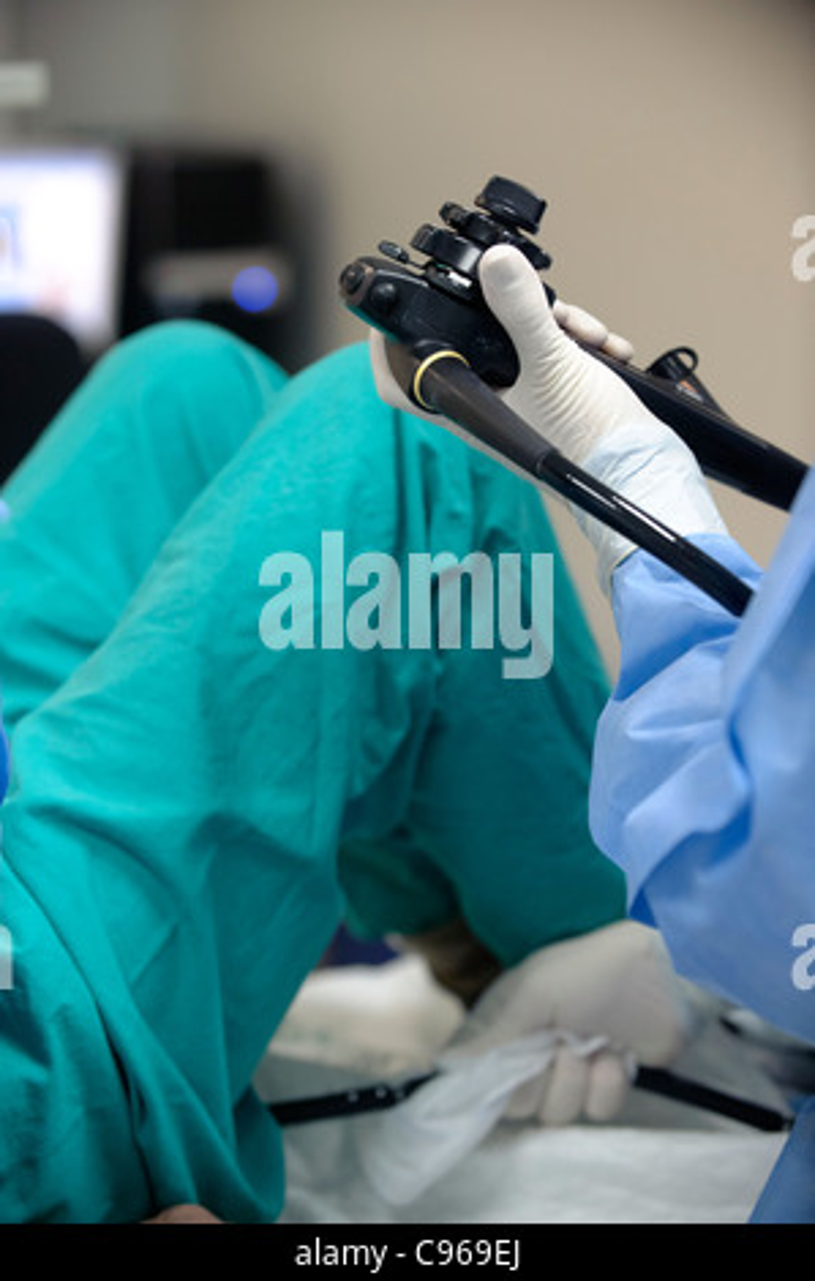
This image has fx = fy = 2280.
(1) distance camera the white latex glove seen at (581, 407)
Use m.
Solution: 1.26
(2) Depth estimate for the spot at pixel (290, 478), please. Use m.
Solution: 1.47
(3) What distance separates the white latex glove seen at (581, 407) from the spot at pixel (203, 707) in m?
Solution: 0.32
